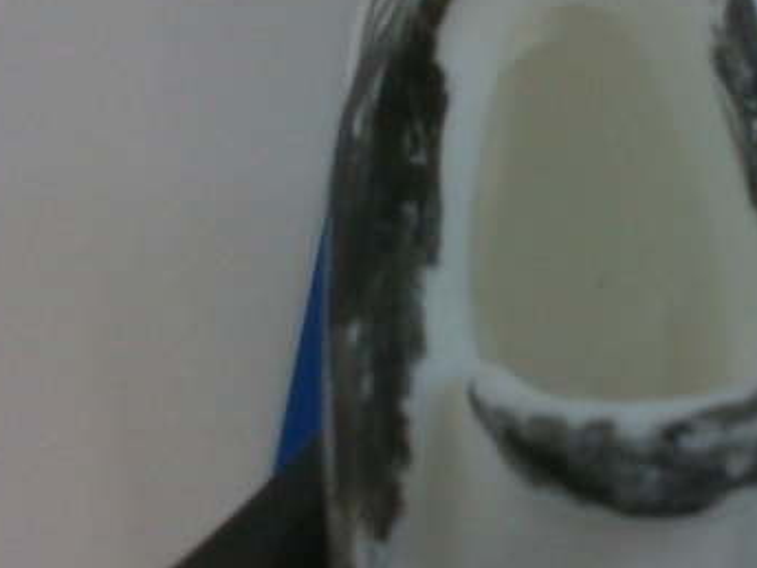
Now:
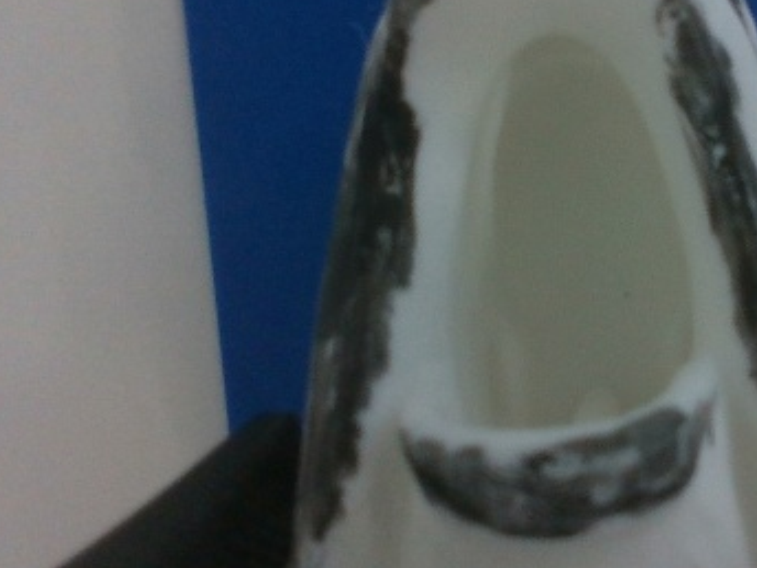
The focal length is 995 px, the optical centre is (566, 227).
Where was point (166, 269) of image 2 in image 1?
[280, 210]
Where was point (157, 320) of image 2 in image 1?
[260, 245]
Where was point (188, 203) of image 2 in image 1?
[315, 167]
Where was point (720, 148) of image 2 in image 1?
moved
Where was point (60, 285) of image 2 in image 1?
[193, 192]
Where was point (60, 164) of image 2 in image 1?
[226, 102]
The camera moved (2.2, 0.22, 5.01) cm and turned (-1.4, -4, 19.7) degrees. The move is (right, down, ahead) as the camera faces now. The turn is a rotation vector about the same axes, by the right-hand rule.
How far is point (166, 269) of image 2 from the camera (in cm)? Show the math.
Match in image 1: (280, 210)
Lens distortion: small
Corrected for the turn = (280, 210) rotated by (1.4, 4, -19.7) degrees = (359, 271)
Shift in x = 359 - 166 = 193 px
Pixels from centre = 359 - 566 = -207 px
Depth = (focal length × move right - pixels from centre × move ahead) / shift = (995 × 2.2 - (-207) × 5.01) / 193 = (2189 - (-1037.07)) / 193 = 3226.07 / 193 = 16.7 cm
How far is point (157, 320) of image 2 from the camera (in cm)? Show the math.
Match in image 1: (260, 245)
Lens distortion: small
Corrected for the turn = (260, 245) rotated by (1.4, 4, -19.7) degrees = (353, 309)
Shift in x = 353 - 157 = 196 px
Pixels from centre = 353 - 566 = -213 px
Depth = (focal length × move right - pixels from centre × move ahead) / shift = (995 × 2.2 - (-213) × 5.01) / 196 = (2189 - (-1067.13)) / 196 = 3256.13 / 196 = 16.6 cm
